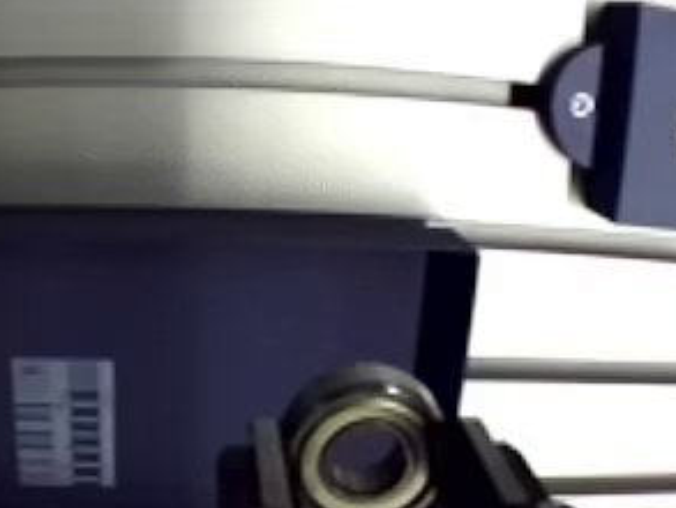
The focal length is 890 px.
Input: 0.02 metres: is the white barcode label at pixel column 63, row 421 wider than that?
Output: yes
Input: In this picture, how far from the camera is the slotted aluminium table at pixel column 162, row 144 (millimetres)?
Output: 284 millimetres
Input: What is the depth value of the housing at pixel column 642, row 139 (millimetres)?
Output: 258 millimetres
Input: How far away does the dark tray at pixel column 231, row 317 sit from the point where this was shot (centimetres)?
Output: 30.0 centimetres
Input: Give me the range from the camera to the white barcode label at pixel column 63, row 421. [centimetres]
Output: 31.3 centimetres
